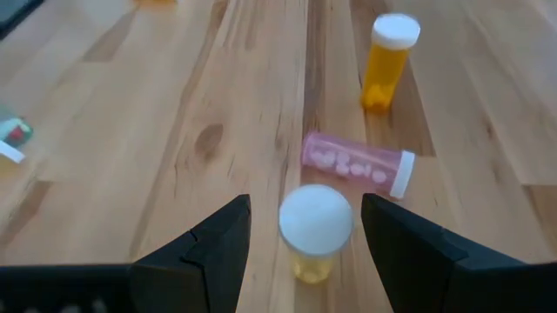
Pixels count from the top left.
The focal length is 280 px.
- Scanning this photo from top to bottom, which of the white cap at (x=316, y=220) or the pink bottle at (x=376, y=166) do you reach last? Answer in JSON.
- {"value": "the white cap"}
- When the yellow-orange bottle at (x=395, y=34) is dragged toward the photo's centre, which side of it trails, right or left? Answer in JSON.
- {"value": "right"}
